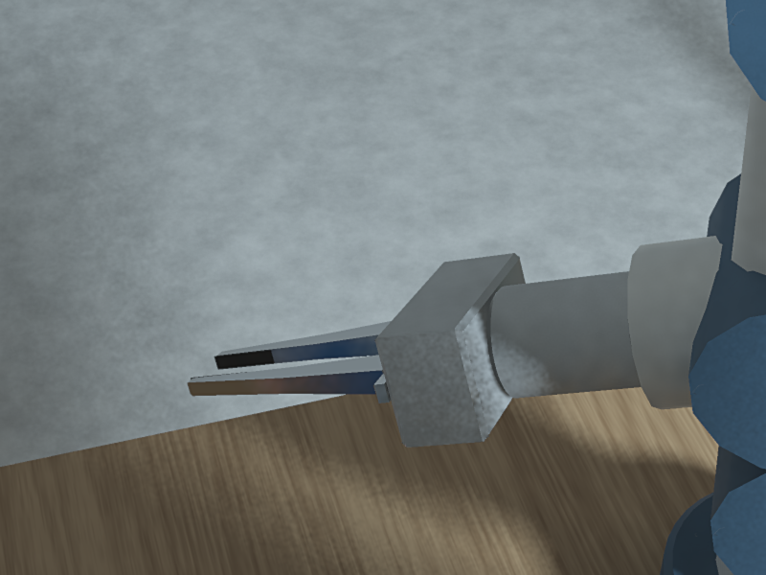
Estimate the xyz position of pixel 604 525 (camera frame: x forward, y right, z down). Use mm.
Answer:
(852, 120, 128)

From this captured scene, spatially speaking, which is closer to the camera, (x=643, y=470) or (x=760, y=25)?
(x=760, y=25)

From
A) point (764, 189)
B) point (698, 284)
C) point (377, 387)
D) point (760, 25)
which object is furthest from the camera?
point (377, 387)

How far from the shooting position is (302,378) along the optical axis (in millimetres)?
736

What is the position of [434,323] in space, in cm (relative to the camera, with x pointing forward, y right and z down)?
(68.9, 2.2, 1.6)

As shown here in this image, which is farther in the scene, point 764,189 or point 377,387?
point 377,387

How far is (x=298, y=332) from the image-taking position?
2.232 m

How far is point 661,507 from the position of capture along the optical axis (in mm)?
862

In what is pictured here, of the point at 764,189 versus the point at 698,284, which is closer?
the point at 764,189

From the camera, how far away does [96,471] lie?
88.1cm

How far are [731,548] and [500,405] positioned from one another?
0.121m

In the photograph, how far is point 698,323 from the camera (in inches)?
25.64

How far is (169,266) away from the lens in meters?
2.333

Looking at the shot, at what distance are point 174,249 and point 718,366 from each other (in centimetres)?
178.9

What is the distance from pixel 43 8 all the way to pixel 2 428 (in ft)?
3.352

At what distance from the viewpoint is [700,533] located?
0.804 metres

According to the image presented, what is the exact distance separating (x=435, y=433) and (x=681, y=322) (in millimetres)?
121

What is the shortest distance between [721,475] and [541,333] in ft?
0.344

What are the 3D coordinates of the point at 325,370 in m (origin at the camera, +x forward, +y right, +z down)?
(0.734, -0.027, 0.039)

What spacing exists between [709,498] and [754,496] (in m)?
0.142

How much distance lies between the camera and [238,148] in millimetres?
2543

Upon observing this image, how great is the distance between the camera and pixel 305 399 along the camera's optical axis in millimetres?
2137

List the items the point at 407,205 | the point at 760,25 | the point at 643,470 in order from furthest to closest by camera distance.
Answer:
the point at 407,205 > the point at 643,470 > the point at 760,25
